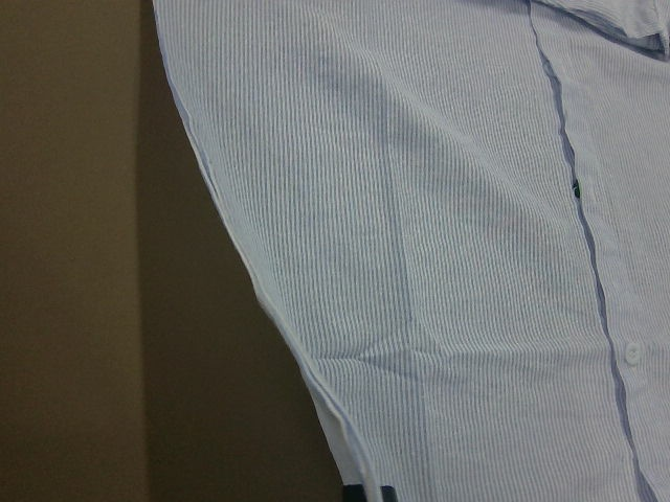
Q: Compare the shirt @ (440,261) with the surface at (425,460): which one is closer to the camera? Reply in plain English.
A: Between the shirt @ (440,261) and the surface at (425,460), the one more in the foreground is the surface at (425,460).
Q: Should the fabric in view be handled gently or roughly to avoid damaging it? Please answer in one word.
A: Gently
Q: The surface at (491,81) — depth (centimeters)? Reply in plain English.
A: The photo places the surface at (491,81) at a depth of 33 cm.
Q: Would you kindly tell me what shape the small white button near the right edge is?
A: The button is round.
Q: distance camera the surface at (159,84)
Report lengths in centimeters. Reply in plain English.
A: The surface at (159,84) has a depth from the camera of 26 cm.
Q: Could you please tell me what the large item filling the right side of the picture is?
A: A striped button-up shirt
